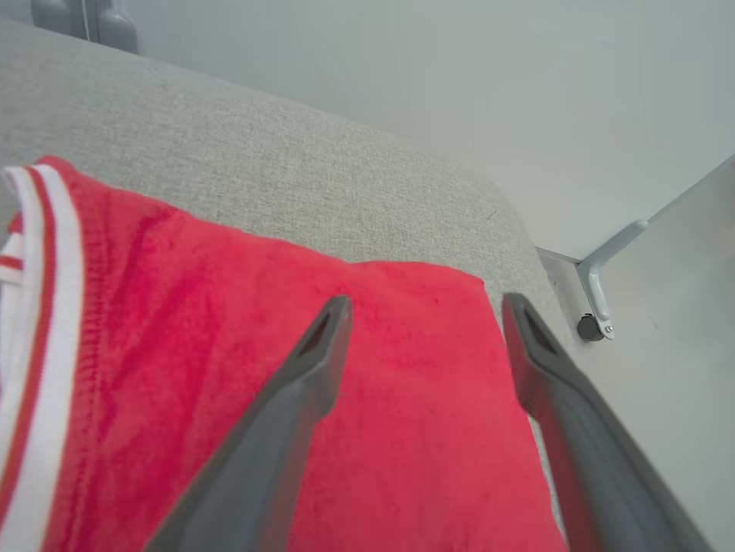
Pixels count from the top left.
Question: Give me the depth of the garment seen at column 229, row 346. (in centimeters) Tell me briefly.
Answer: Roughly 13.7 cm.

Question: which is deeper pixel column 684, row 41 or pixel column 571, row 185
Answer in a sentence.
Answer: It's pixel column 571, row 185.

Question: Tell me: pixel column 68, row 481 or pixel column 527, row 113, which is nearer the camera? Tell me briefly.
Answer: Pixel column 68, row 481, it seems.

